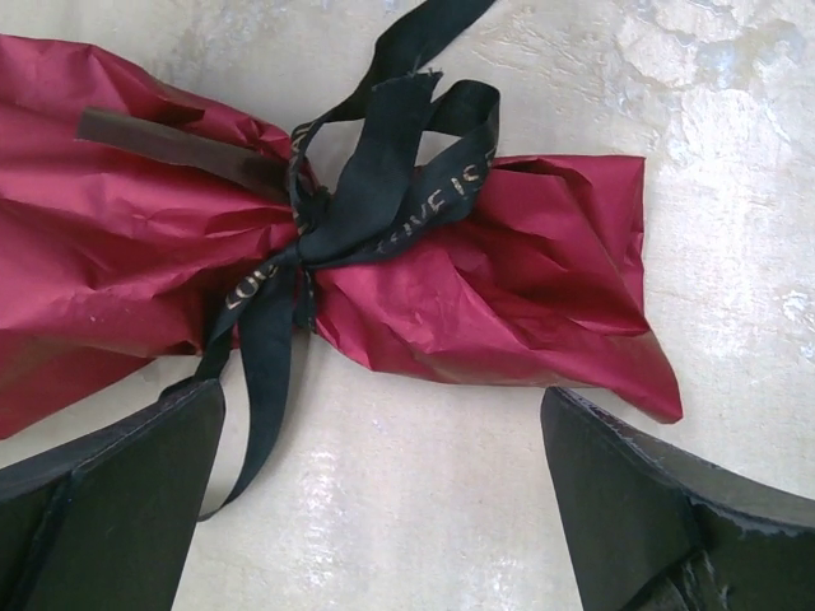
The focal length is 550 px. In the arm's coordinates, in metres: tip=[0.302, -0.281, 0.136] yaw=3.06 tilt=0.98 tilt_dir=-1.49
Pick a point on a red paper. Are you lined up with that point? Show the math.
Red paper: at (57, 251)
Going straight down, the gripper lands at: (443, 389)
Gap right in the image: about -0.128 m
Gap up in the image: about 0.050 m
Image right, in the arm's axes = (cos(yaw), sin(yaw)) = (cos(3.06), sin(3.06)) = (-0.997, 0.082)
Image up, in the arm's axes = (-sin(yaw), cos(yaw)) = (-0.082, -0.997)
Move = gap right * image right + gap up * image up = -0.128 * (-0.997, 0.082) + 0.050 * (-0.082, -0.997) = (0.124, -0.060) m
Goal = tip + move = (0.302, -0.281) + (0.124, -0.060) = (0.426, -0.341) m
Length of the move = sqrt(0.124^2 + (-0.060)^2) = 0.138 m
Lined up (within 0.02 m)? 0.138 >= 0.02, so no
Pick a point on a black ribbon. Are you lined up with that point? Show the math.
Black ribbon: at (362, 223)
Going straight down, the gripper lands at: (443, 389)
Gap right in the image: about -0.024 m
Gap up in the image: about 0.064 m
Image right, in the arm's axes = (cos(yaw), sin(yaw)) = (cos(3.06), sin(3.06)) = (-0.997, 0.082)
Image up, in the arm's axes = (-sin(yaw), cos(yaw)) = (-0.082, -0.997)
Move = gap right * image right + gap up * image up = -0.024 * (-0.997, 0.082) + 0.064 * (-0.082, -0.997) = (0.019, -0.066) m
Goal = tip + move = (0.302, -0.281) + (0.019, -0.066) = (0.321, -0.347) m
Length of the move = sqrt(0.019^2 + (-0.066)^2) = 0.069 m
Lined up (within 0.02 m)? 0.069 >= 0.02, so no
